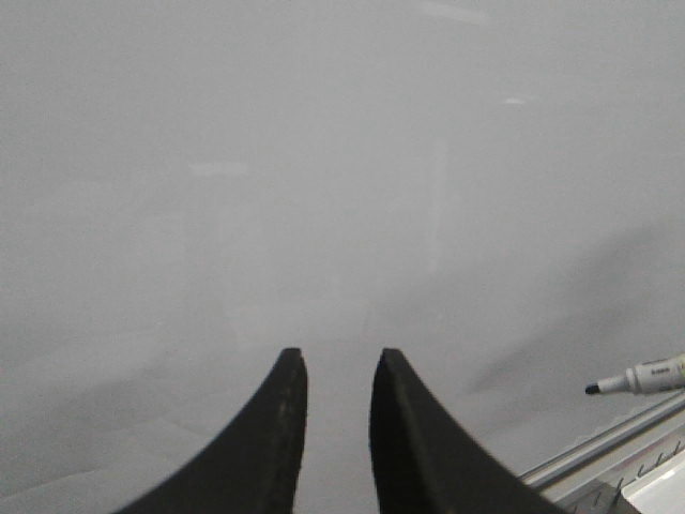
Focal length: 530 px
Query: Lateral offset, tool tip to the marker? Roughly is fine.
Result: 16 cm right
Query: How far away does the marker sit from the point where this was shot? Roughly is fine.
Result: 27 cm
